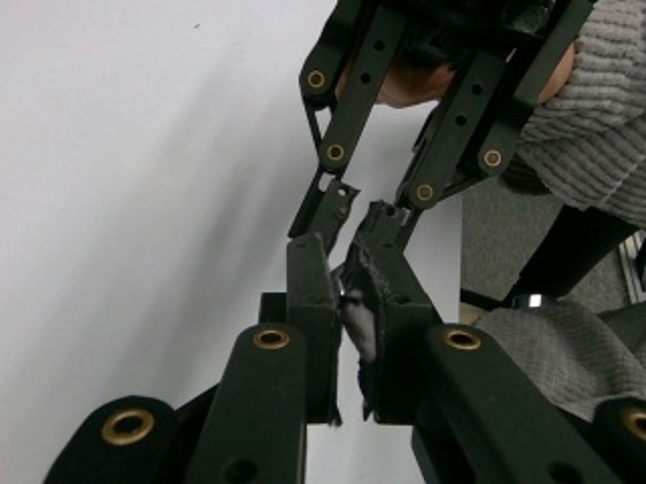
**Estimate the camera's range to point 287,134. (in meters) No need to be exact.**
0.32 meters

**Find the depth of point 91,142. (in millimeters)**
269 millimeters

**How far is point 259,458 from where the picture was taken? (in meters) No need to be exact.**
0.05 meters

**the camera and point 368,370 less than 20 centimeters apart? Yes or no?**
Yes

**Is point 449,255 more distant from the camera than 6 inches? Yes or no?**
Yes

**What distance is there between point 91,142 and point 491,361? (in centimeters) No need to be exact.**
28 centimeters

